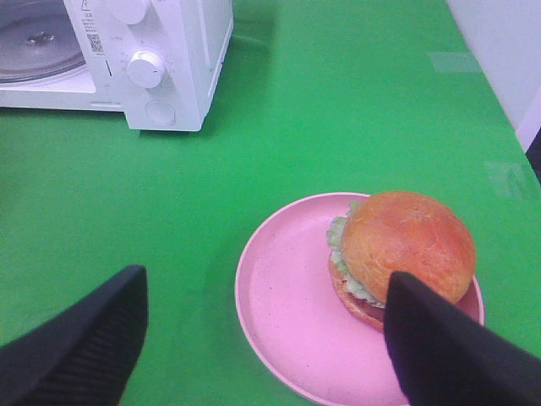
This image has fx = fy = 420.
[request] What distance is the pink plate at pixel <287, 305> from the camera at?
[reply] 382 mm.
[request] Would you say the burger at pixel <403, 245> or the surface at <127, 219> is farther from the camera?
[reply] The surface at <127, 219>.
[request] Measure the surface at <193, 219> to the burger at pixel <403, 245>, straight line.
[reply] 235 mm.
